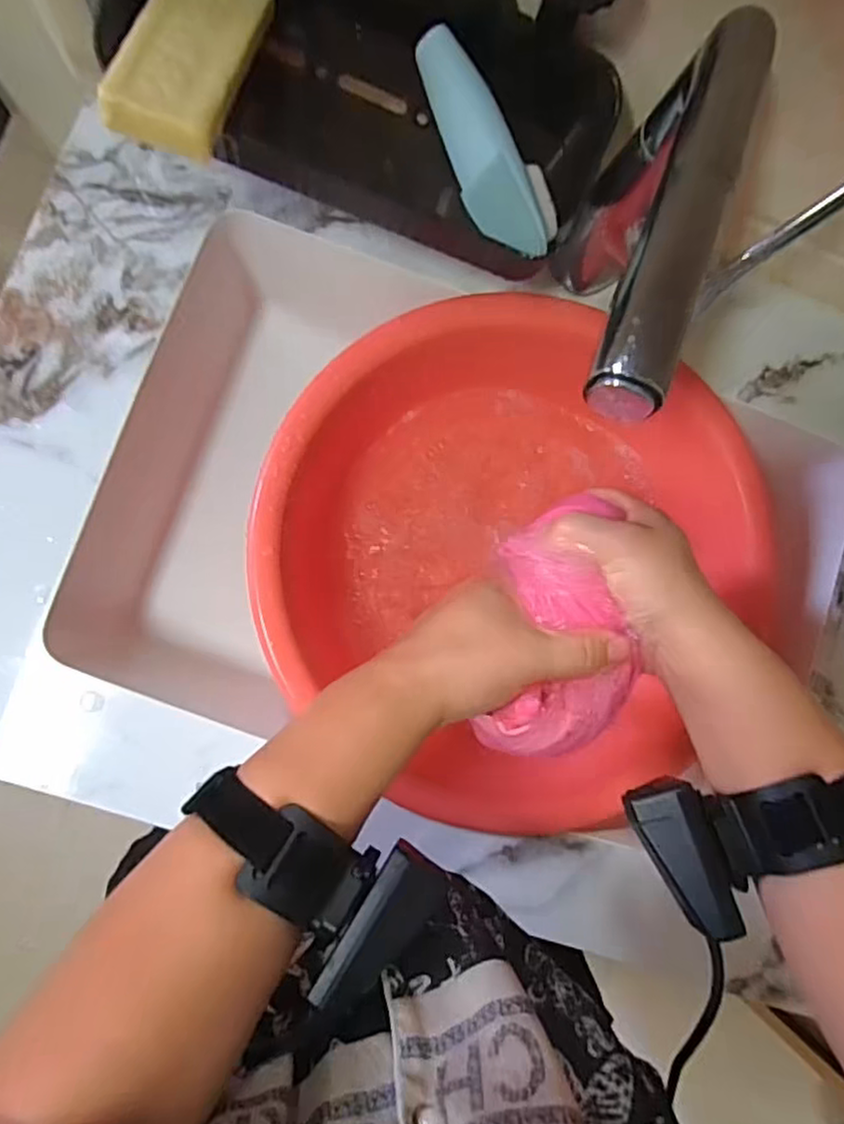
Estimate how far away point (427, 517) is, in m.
0.444
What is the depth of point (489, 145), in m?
0.366
